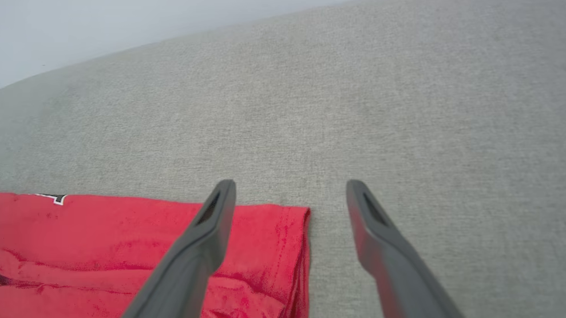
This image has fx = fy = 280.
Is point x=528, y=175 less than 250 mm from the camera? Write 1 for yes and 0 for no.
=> 1
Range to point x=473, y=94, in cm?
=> Maybe 22.5 cm.
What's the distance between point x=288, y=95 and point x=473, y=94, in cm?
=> Estimated: 15.8 cm.
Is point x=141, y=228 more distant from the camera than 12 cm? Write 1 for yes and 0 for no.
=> 1
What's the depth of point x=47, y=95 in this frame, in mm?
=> Around 445 mm.
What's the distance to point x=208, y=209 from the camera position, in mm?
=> Roughly 92 mm from the viewpoint.
